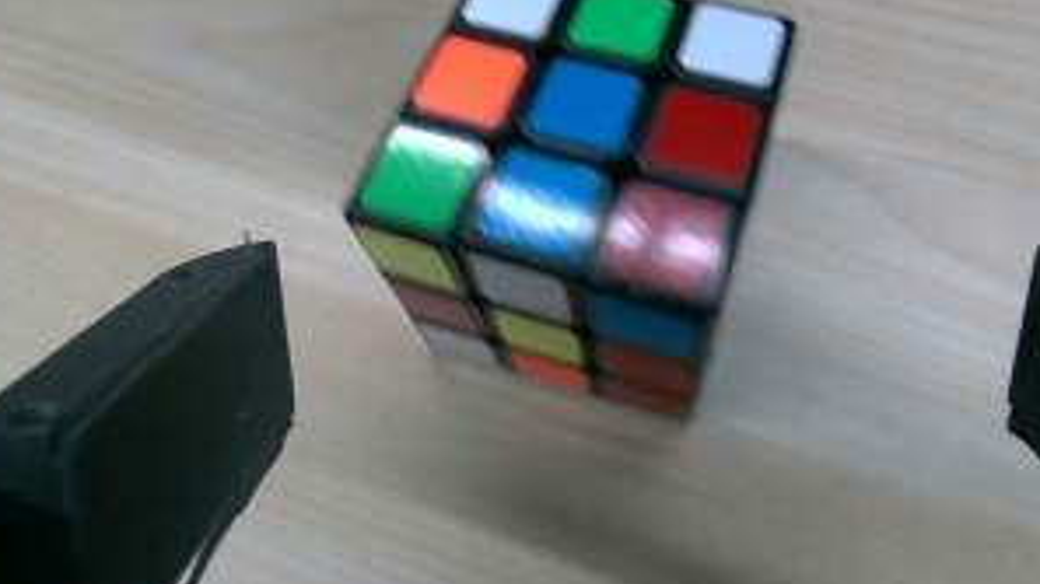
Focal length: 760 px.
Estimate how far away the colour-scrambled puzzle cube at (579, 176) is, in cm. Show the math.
Actual size ≈ 5.5 cm
Endpoints: (391, 126), (739, 220)
Apparent size = √((739 − 391)² + (220 − 126)²) = 360 px
Depth = focal length × actual size ÷ apparent size = 760 × 5.5 ÷ 360 = 11.6 cm
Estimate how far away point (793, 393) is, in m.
0.151
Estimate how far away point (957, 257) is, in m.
0.164
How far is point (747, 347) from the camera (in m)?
0.156
